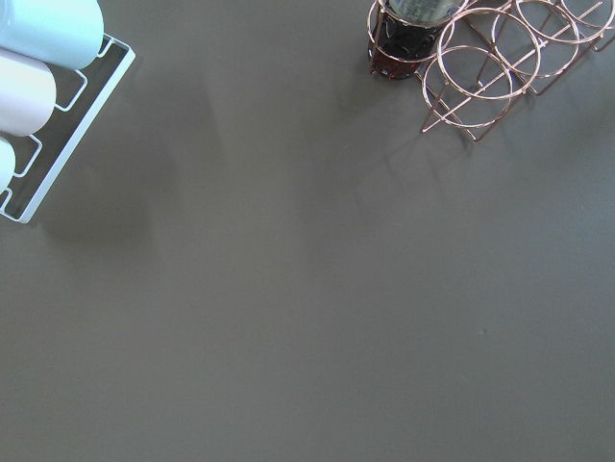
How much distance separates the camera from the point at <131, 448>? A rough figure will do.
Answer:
The camera is 44 cm from the point at <131, 448>.
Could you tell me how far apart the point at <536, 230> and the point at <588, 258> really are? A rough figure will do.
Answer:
Somewhere around 6 cm.
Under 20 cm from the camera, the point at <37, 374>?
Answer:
no
